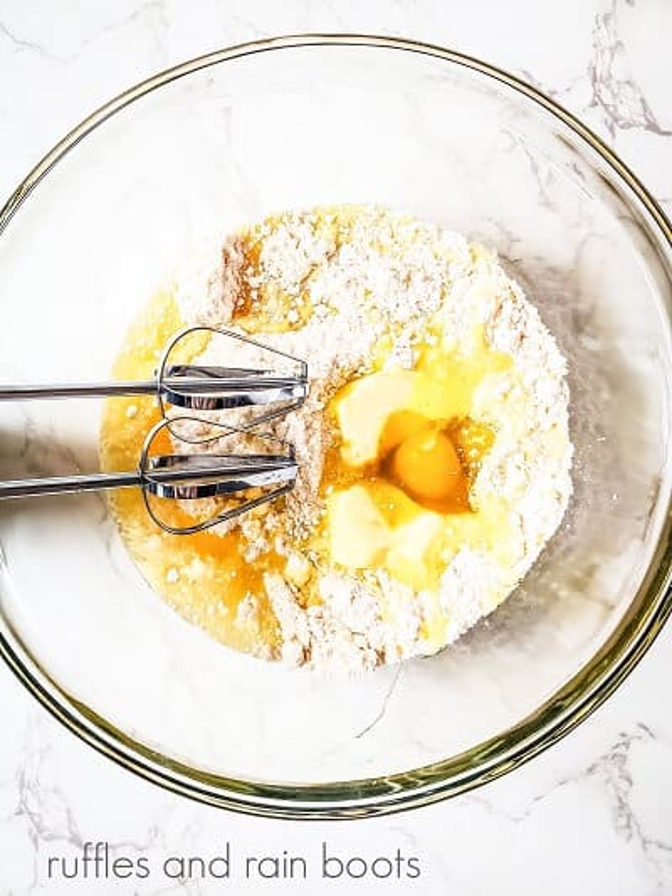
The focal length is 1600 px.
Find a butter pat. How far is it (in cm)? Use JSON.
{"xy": [357, 530], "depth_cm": 70.1}
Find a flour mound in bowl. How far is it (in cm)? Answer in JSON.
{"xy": [363, 439], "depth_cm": 70.7}
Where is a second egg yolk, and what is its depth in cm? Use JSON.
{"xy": [427, 466], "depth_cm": 70.2}
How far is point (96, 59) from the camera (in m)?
0.76
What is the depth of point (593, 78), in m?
0.74
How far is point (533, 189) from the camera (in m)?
0.71
